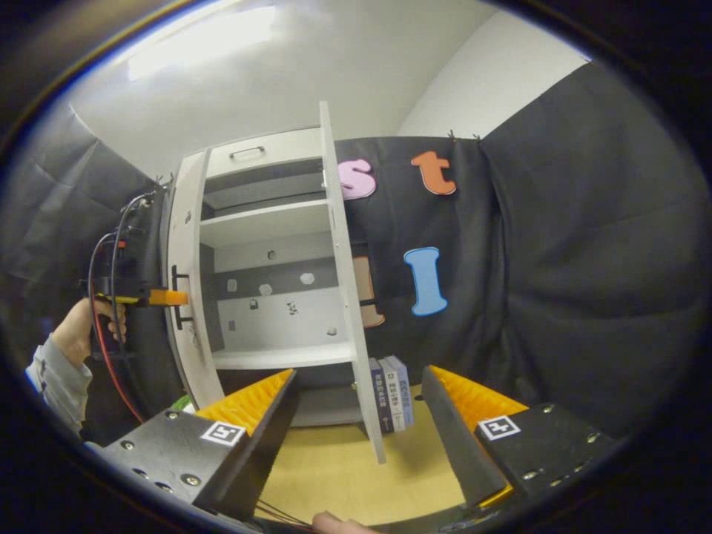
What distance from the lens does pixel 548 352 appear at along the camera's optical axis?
683mm

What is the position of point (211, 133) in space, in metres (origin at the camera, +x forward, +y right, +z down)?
(1.658, -1.430, -1.504)

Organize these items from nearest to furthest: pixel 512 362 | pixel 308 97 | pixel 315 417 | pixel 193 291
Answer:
pixel 193 291, pixel 315 417, pixel 512 362, pixel 308 97

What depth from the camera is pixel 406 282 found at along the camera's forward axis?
0.94 m

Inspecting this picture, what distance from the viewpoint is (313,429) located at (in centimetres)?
61.8

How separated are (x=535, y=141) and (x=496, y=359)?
1.18m

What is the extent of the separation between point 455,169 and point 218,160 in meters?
1.05

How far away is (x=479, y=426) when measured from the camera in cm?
6.6

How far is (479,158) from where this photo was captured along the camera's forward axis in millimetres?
1017

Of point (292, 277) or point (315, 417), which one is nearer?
point (315, 417)

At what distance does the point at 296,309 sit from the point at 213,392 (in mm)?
531

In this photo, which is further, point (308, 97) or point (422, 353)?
point (308, 97)

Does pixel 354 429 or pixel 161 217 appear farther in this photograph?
pixel 161 217

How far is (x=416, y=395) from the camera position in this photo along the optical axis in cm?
85.3

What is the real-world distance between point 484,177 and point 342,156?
28.24 inches

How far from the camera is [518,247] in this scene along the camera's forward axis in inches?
35.59

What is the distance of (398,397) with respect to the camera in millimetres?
604

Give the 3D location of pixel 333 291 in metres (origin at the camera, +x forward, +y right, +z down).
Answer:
(0.888, -0.085, 0.106)

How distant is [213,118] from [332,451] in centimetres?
269.9

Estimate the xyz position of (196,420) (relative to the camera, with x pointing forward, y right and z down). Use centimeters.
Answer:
(6.3, -7.0, 7.4)

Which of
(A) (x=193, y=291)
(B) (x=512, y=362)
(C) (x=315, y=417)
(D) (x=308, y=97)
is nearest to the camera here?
(A) (x=193, y=291)

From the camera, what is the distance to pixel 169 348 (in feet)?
2.64

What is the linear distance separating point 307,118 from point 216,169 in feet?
6.36
